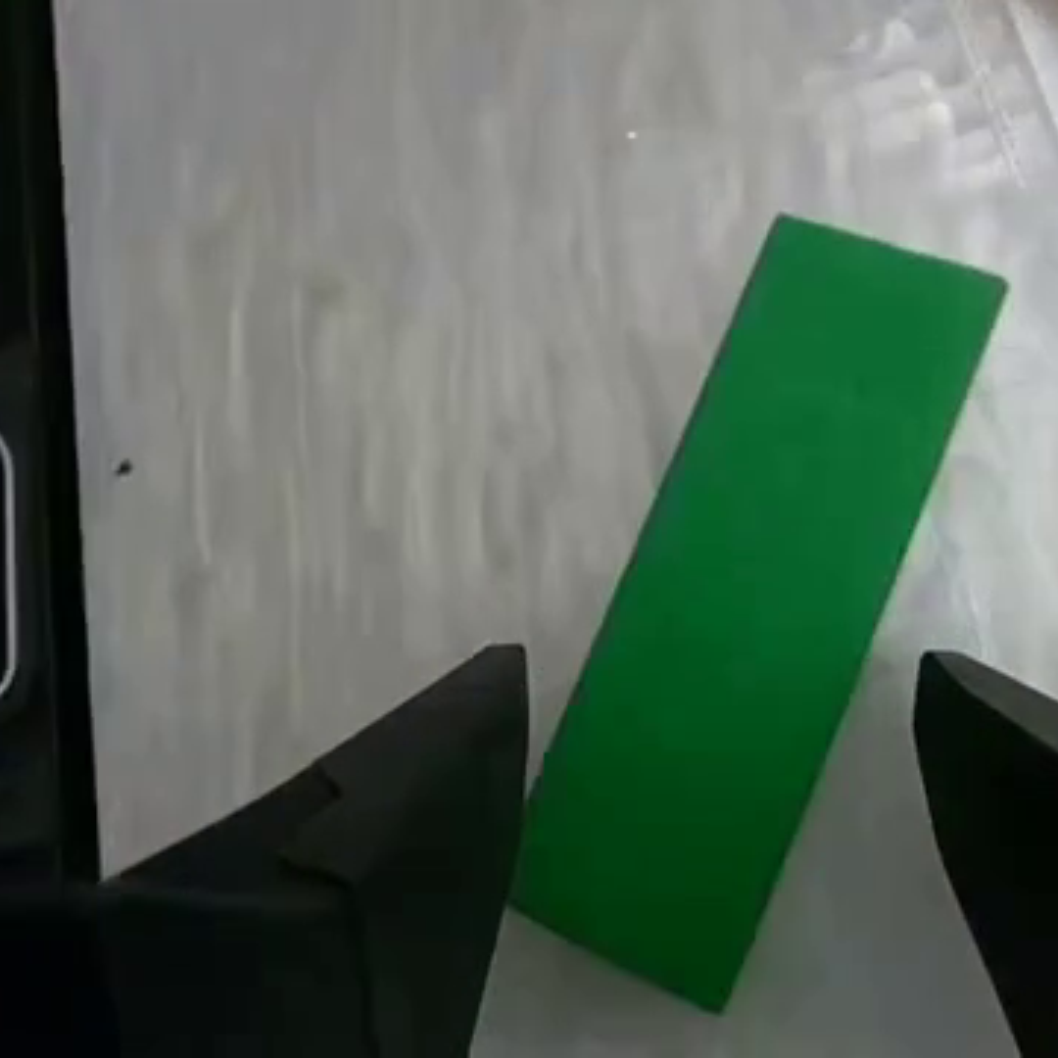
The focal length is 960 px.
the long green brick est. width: 29 millimetres
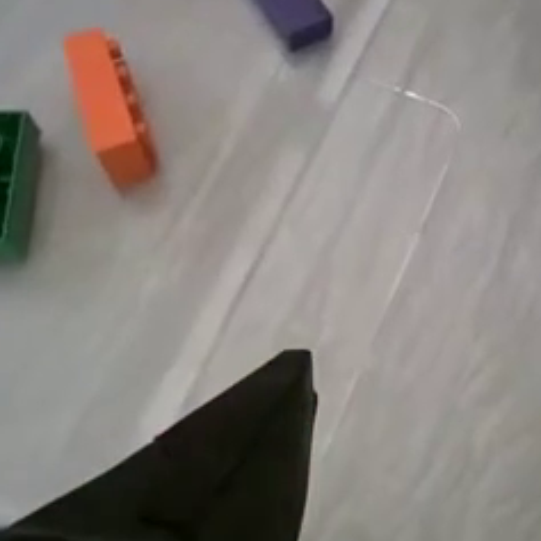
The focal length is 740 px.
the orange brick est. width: 26 millimetres
